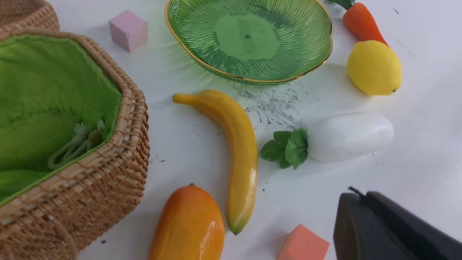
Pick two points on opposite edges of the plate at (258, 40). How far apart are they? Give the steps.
Physical size ≈ 23.2 cm
Opposite edges: (179, 42), (332, 42)
Apparent size = 332 - 179 = 153 px
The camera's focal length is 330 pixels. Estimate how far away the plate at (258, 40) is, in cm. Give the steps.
Distance = focal length * physical size / apparent size = 330 * 23.2 / 153 = 50.0 cm
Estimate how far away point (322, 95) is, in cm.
49.5
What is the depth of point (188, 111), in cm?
43.0
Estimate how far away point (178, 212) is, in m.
0.29
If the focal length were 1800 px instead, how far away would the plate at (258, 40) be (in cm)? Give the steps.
Distance = focal length * physical size / apparent size = 1800 * 23.2 / 153 = 272.9 cm
